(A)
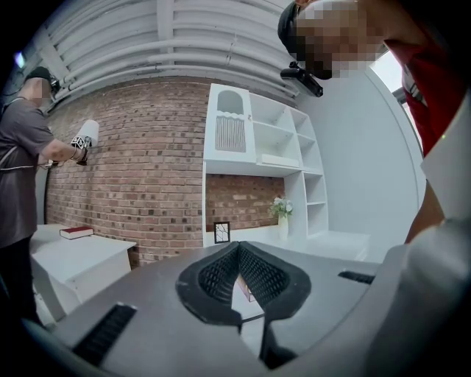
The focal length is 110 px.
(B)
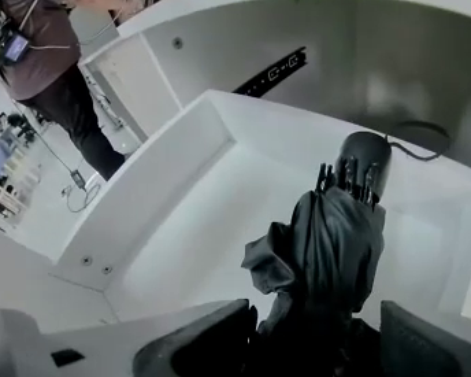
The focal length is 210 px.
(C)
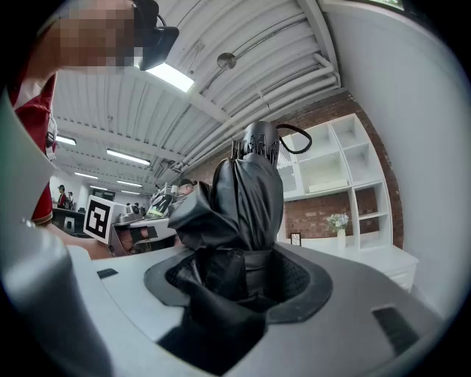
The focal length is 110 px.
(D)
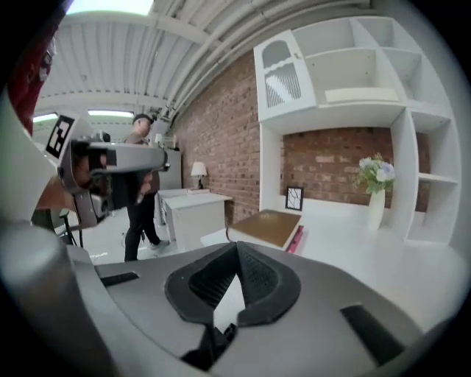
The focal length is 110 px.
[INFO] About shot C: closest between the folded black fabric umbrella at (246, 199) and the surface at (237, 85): The folded black fabric umbrella at (246, 199).
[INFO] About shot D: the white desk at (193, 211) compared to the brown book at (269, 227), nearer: The brown book.
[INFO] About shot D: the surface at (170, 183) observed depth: 204.7 centimetres.
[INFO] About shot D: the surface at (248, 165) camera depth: 105.2 centimetres.
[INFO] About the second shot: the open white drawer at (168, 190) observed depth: 28.2 centimetres.
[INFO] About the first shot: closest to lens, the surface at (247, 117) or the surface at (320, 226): The surface at (247, 117).
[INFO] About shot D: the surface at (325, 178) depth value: 60.7 centimetres.
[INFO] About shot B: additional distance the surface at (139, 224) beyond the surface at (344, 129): 13.1 centimetres.
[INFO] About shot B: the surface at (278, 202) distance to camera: 22.3 centimetres.
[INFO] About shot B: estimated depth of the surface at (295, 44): 32.0 centimetres.
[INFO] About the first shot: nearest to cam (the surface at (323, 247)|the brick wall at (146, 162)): The surface at (323, 247).
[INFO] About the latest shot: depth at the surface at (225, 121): 122.8 centimetres.
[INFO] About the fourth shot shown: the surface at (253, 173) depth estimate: 102.2 centimetres.
